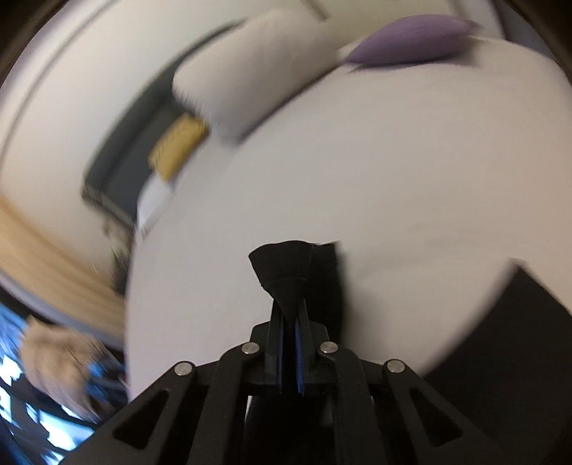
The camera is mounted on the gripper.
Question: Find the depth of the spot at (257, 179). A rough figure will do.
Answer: Its depth is about 0.49 m.

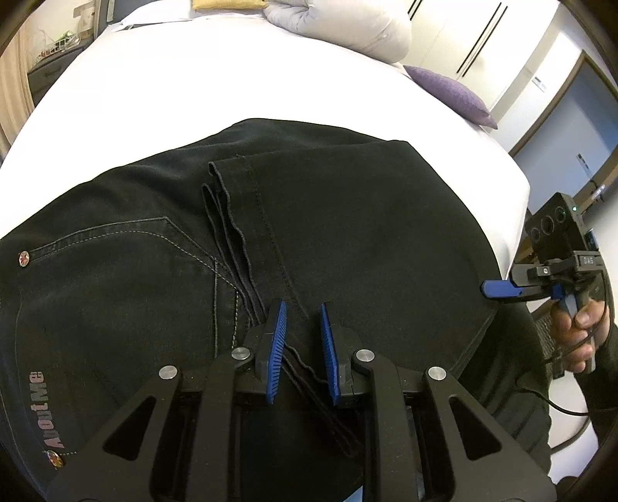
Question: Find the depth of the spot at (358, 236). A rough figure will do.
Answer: Its depth is about 0.16 m.

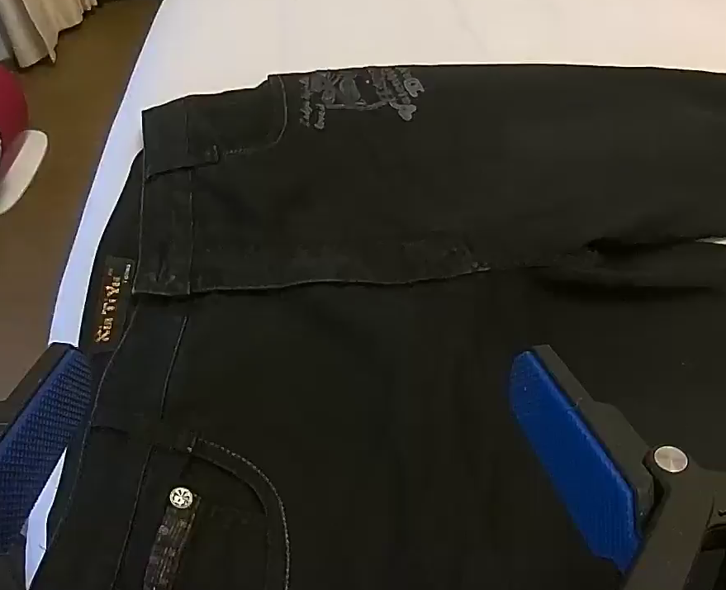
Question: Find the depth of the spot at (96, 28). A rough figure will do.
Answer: Its depth is about 1.41 m.

